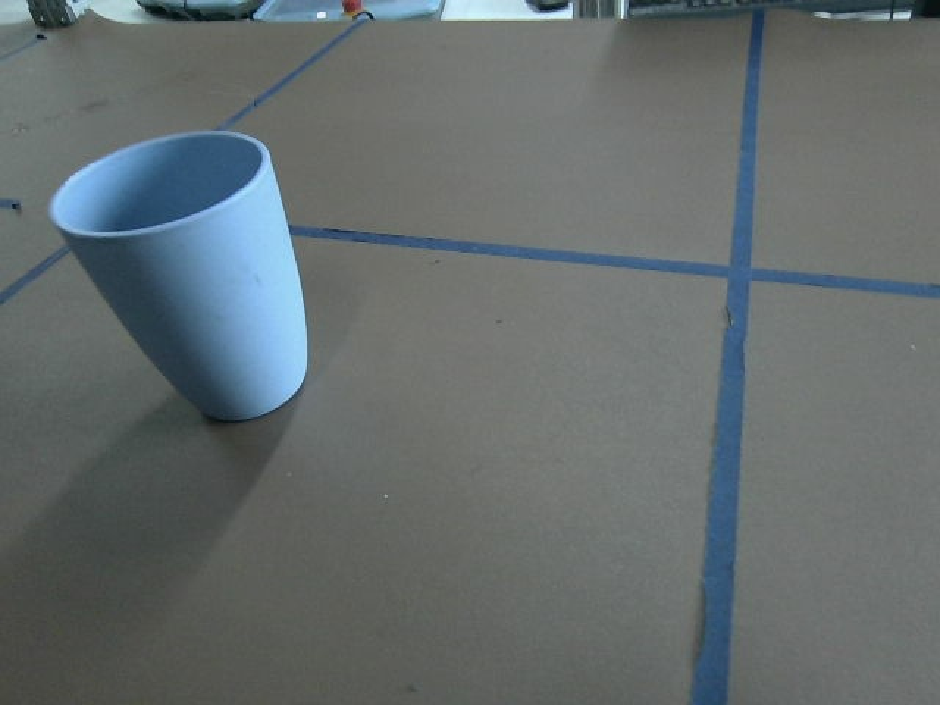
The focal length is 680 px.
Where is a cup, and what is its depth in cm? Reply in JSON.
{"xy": [141, 246], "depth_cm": 22.4}
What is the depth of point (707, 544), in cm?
23.5
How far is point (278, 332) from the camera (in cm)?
27.9
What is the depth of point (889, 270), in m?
0.33
